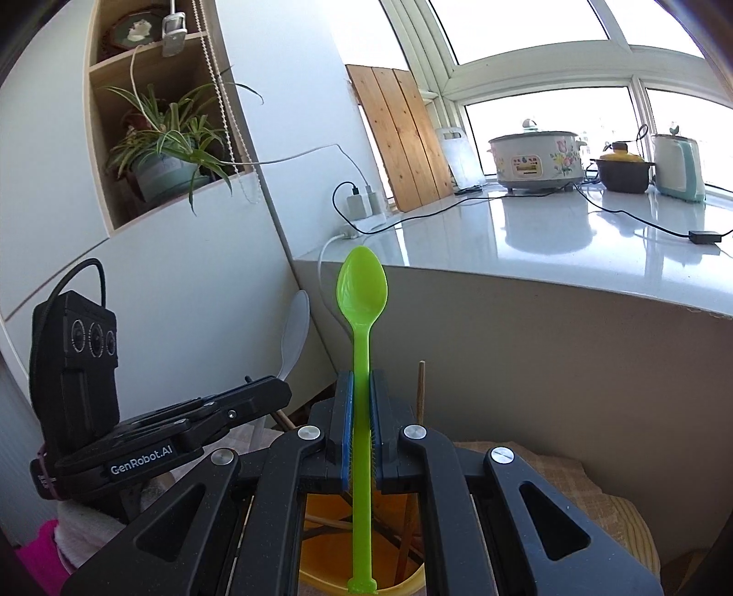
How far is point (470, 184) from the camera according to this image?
83.2cm

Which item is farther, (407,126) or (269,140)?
(407,126)

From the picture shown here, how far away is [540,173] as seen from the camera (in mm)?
499

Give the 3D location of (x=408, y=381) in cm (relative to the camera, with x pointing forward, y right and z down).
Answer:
(42.0, 7.3, 11.9)

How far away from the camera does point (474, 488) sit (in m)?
0.061

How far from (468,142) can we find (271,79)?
70.5cm

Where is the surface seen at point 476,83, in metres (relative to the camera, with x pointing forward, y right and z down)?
(0.663, 0.381, -0.731)

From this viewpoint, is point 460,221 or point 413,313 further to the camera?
point 460,221

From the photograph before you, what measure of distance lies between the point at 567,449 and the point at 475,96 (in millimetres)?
999

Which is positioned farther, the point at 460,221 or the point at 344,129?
the point at 344,129

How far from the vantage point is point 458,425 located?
36.7 cm

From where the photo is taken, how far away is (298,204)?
1.749ft

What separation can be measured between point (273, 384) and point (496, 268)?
0.222 m

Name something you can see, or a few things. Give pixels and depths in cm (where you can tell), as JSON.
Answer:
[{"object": "green spoon", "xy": [361, 288], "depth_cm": 14.7}, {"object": "white counter", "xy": [549, 239], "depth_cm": 28.0}, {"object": "flowered cooker", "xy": [536, 158], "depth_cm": 48.7}, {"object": "yellow lid", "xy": [621, 156]}, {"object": "wooden board", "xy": [393, 138], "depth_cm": 64.2}, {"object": "mint-coloured kettle", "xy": [677, 167]}]

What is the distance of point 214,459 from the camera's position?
0.061 m

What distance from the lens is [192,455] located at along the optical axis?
10.2cm

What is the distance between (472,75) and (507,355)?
933mm

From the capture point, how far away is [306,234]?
1.830 feet
